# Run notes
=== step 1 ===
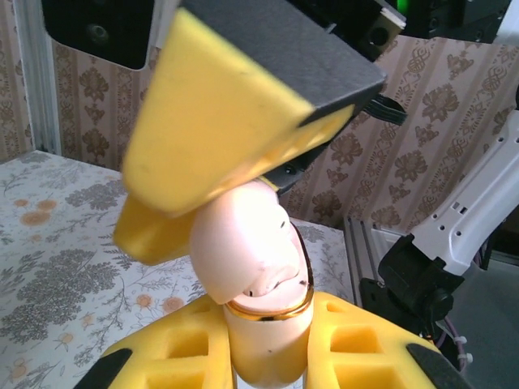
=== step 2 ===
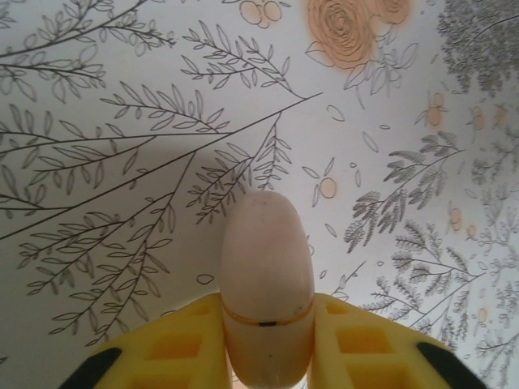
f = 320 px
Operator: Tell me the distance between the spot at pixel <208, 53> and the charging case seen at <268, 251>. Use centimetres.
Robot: approx 8.0 cm
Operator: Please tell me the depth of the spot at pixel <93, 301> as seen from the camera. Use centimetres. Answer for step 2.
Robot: The depth is 9.4 cm.
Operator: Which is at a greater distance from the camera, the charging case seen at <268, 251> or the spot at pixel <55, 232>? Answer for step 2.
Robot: The spot at pixel <55, 232> is more distant.
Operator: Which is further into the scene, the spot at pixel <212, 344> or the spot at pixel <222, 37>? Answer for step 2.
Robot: It's the spot at pixel <222, 37>.
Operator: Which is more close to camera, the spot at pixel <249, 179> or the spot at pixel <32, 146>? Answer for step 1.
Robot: The spot at pixel <249, 179> is nearer.
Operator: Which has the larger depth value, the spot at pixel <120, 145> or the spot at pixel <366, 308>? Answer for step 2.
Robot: The spot at pixel <366, 308> is further.
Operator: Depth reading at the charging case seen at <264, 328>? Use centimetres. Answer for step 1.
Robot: It's about 6.5 cm away.
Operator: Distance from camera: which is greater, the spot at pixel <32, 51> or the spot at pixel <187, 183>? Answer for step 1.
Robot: The spot at pixel <32, 51>, it's more distant.
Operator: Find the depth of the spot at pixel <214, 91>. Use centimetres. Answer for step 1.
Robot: About 6.1 cm.
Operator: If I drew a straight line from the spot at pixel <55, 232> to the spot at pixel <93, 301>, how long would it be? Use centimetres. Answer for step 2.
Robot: It comes to 2.3 cm.
